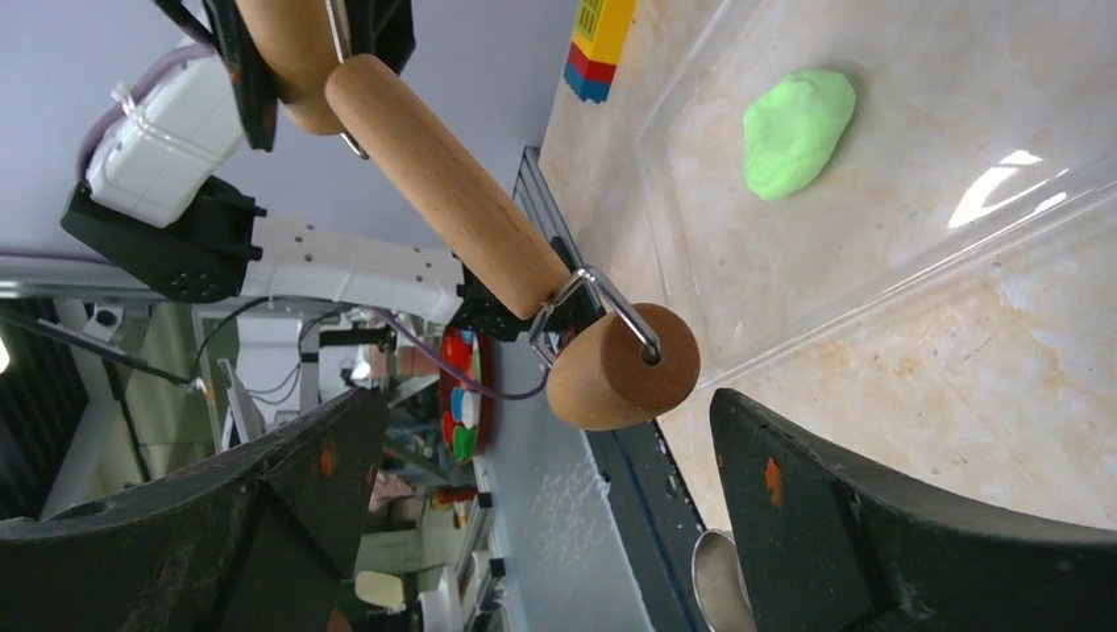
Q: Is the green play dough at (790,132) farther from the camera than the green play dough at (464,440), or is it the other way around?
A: The green play dough at (464,440).
